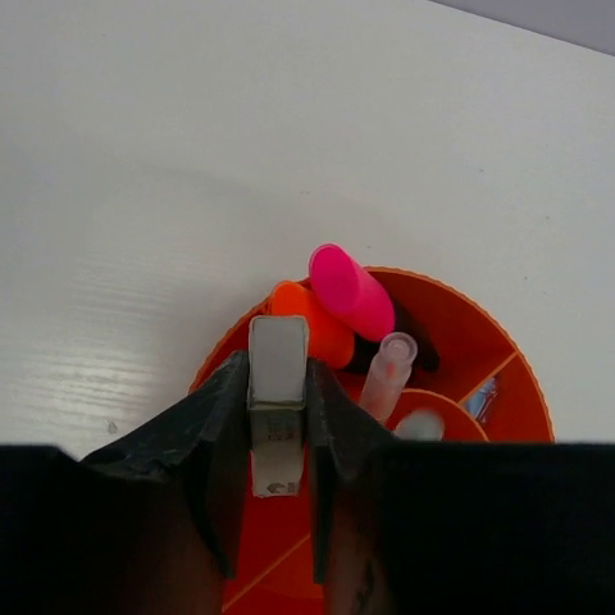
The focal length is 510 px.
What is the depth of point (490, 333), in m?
0.20
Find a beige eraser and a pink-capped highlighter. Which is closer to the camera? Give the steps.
Beige eraser: at (276, 408), depth ~ 12.6 cm
Pink-capped highlighter: at (350, 292), depth ~ 16.1 cm
Compare the depths: 12.6 < 16.1
Closer to the camera: beige eraser
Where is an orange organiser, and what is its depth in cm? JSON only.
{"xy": [491, 338], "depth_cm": 20.2}
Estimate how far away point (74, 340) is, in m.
0.25
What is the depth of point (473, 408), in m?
0.21
